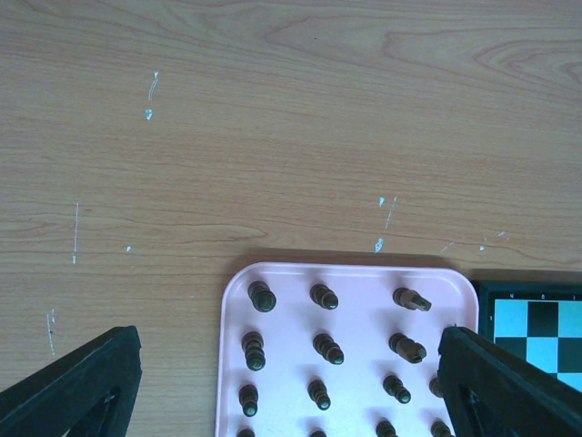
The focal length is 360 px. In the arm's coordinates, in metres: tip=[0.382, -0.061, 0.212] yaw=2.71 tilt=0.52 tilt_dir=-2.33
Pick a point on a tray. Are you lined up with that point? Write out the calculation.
Tray: pixel (355, 282)
Going straight down, the gripper lands at: (246, 276)
Gap right in the picture ≈ 0.092 m
Gap up in the picture ≈ -0.007 m
Picture right, in the arm's axes = (cos(yaw), sin(yaw)) = (cos(2.71), sin(2.71)) = (-0.908, 0.418)
Picture up, in the arm's axes = (-sin(yaw), cos(yaw)) = (-0.418, -0.908)
Move = gap right × picture right + gap up × picture up = 0.092 × (-0.908, 0.418) + (-0.007) × (-0.418, -0.908) = (-0.081, 0.045) m
Goal = tip + move = (0.382, -0.061) + (-0.081, 0.045) = (0.301, -0.016) m
Length of the move = √((-0.081)² + 0.045²) = 0.093 m
Lined up (within 0.02 m)? 0.093 ≥ 0.02, so no
